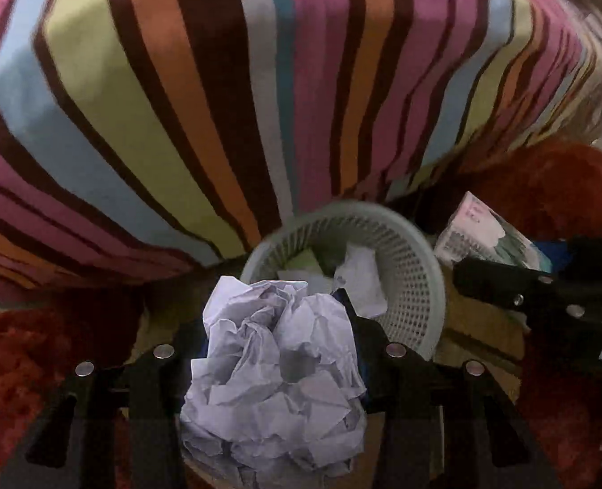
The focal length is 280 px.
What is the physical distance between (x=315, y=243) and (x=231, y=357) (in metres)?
0.33

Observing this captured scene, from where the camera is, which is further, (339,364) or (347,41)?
(347,41)

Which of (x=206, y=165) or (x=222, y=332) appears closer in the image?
(x=222, y=332)

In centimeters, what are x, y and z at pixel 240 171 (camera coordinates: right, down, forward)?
(-3.9, -4.8, 17.4)

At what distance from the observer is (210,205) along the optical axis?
198 mm

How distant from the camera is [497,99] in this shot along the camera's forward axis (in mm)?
183

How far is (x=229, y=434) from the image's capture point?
5.9 centimetres

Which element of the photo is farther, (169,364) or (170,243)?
(170,243)

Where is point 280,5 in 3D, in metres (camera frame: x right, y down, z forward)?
(-0.006, -0.093, 0.077)

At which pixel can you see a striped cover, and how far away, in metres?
(190, 101), 0.106 metres

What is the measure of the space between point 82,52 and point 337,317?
0.465 feet

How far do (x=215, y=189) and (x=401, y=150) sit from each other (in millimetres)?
164

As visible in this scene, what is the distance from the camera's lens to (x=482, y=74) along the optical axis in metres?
0.15

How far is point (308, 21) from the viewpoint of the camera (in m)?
0.09

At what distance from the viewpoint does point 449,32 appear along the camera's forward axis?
0.343 feet

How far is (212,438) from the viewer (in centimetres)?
6.1

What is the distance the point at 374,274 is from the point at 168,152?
0.31m

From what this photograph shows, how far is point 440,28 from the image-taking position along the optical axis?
0.332ft

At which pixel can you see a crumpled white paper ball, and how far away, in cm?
(275, 386), 7.1 cm

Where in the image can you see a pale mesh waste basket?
(414, 284)
